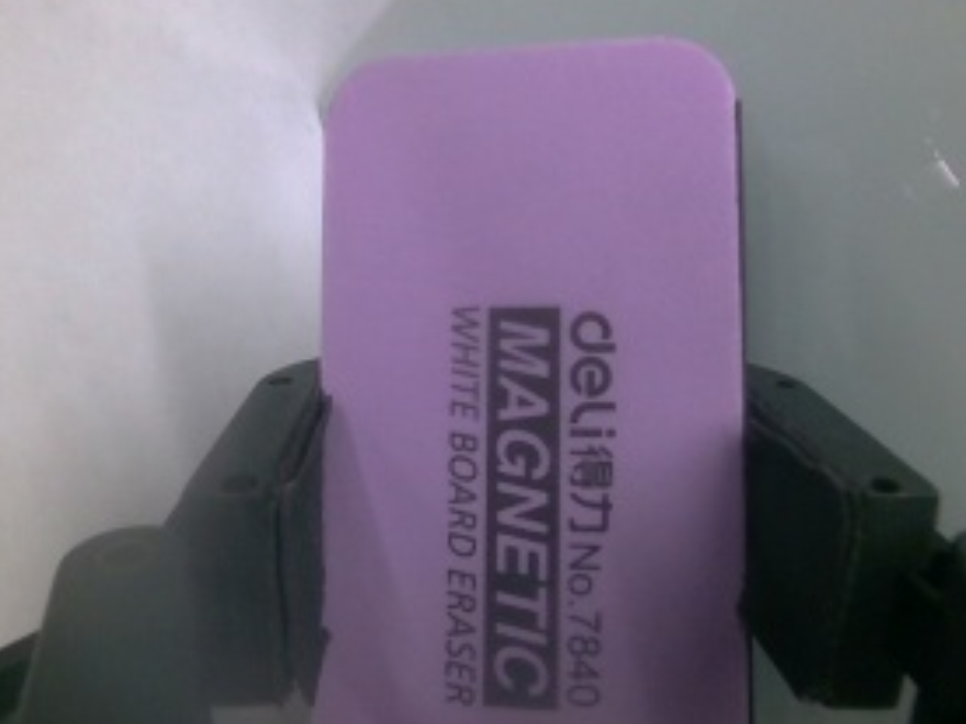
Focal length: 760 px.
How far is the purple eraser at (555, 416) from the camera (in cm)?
7.9
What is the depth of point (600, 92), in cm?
8.1
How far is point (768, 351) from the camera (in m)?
0.096
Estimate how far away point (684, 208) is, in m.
0.079
